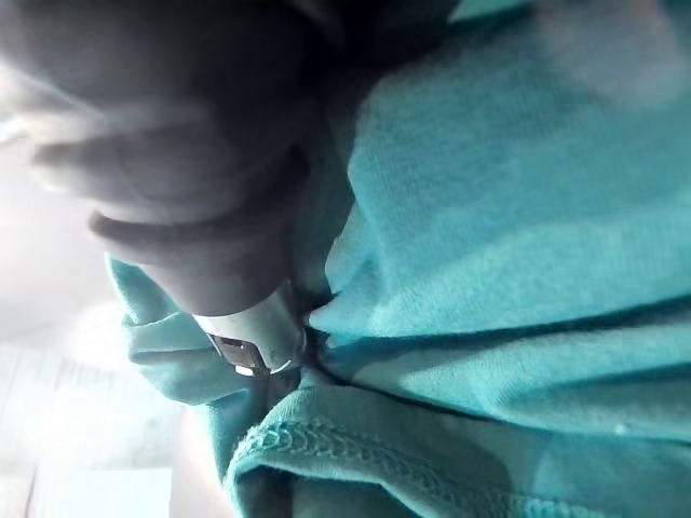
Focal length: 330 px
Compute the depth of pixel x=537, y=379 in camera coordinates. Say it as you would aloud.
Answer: Six centimetres.
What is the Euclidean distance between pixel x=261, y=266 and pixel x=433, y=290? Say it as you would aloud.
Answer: Three centimetres.
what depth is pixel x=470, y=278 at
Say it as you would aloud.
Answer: Six centimetres.
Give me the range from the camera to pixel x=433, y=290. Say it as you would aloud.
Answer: Six centimetres.
